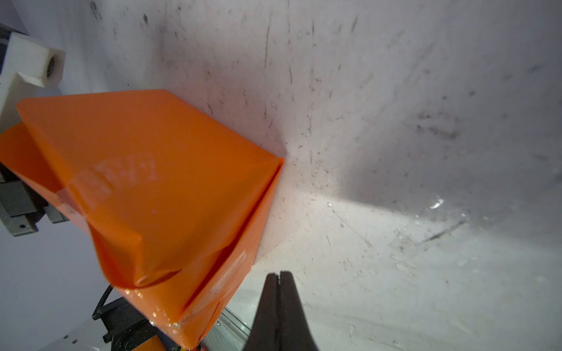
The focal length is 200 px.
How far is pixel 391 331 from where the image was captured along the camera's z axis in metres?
0.128

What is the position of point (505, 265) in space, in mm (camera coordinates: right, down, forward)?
(89, 35, 77)

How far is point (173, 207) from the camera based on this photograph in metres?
0.085

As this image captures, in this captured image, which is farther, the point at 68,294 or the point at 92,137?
the point at 68,294

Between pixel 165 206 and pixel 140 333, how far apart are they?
440 millimetres

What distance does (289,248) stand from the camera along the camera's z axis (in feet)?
0.521

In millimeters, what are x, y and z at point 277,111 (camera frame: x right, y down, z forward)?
(0, -31, 113)

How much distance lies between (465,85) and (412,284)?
93mm

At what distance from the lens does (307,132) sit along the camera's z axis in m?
0.107

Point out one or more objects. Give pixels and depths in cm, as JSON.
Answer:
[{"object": "paper", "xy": [145, 182], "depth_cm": 9.1}]

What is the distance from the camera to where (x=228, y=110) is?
137 millimetres

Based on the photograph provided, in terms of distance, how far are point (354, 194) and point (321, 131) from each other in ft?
0.118

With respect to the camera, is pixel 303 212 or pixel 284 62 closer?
pixel 284 62

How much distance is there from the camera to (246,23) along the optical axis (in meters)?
0.103

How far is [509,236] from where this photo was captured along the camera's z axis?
0.073 m

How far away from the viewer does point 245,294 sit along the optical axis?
0.256m

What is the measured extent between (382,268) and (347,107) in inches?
3.43

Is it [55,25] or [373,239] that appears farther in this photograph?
[55,25]
